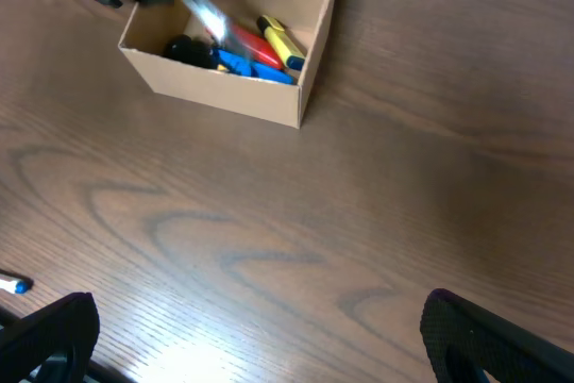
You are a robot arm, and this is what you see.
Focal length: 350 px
how far do my fingers have to go to hit the box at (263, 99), each way
Answer in meters.
0.005 m to the right, 0.008 m up and 0.295 m forward
